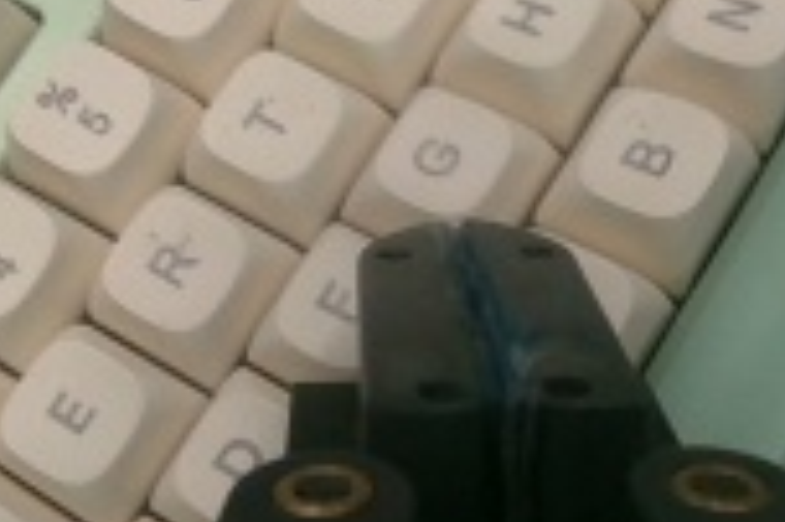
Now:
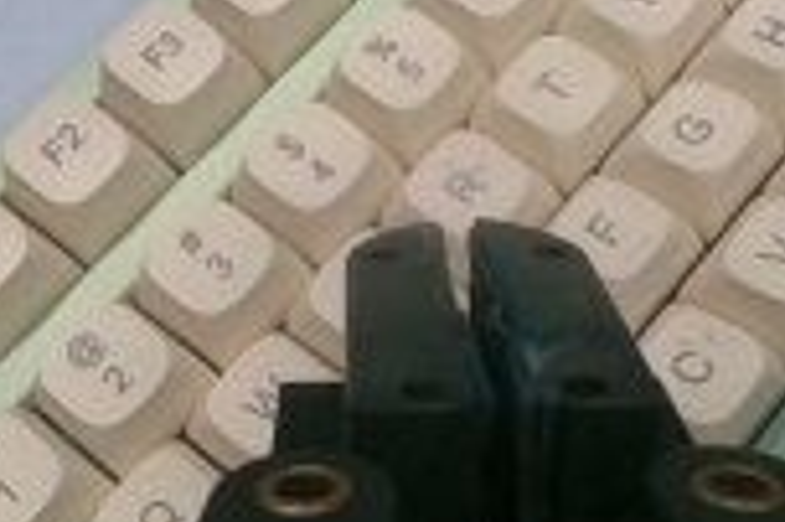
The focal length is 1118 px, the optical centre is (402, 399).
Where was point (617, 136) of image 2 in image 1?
[353, 171]
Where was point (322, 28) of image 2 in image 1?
[3, 67]
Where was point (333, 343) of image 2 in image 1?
[35, 484]
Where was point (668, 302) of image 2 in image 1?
hidden
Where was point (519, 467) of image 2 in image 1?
on the gripper
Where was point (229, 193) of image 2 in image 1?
out of view
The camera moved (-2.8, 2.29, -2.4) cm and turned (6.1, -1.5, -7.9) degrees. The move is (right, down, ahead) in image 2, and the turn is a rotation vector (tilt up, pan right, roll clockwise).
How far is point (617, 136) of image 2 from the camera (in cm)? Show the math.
Same point in image 1: (353, 171)
Lens distortion: small
With the camera's turn undone = (353, 171) rotated by (-6.1, 1.5, 7.9) degrees = (406, 290)
Parallax in x = 406 - 617 = -211 px
Pixels from centre = 406 - 402 = 4 px
Depth = (focal length · move right - pixels from centre · move ahead) / parallax = (1118 · (-2.8) - 4 · (-2.4)) / (-211) = (-3130.4 - (-9.6)) / (-211) = -3120.8 / (-211) = 14.8 cm
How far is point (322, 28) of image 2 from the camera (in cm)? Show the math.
Same point in image 1: (3, 67)
Lens distortion: small
With the camera's turn undone = (3, 67) rotated by (-6.1, 1.5, 7.9) degrees = (86, 148)
Parallax in x = 86 - 322 = -236 px
Pixels from centre = 86 - 402 = -316 px
Depth = (focal length · move right - pixels from centre · move ahead) / parallax = (1118 · (-2.8) - (-316) · (-2.4)) / (-236) = (-3130.4 - 758.4) / (-236) = -3888.8 / (-236) = 16.5 cm
